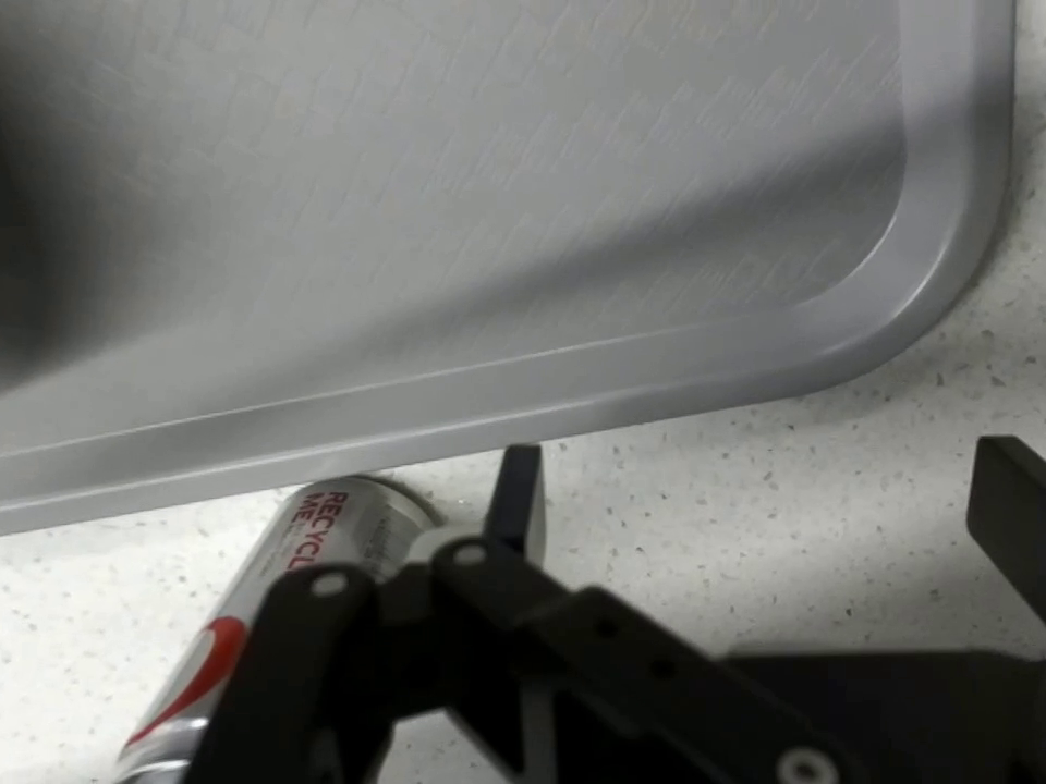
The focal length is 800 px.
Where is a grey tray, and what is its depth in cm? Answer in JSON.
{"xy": [449, 227], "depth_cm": 21.4}
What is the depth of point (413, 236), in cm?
21.5
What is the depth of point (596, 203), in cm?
21.1
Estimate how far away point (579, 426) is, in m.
0.225
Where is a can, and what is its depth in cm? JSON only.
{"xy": [347, 518], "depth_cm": 23.4}
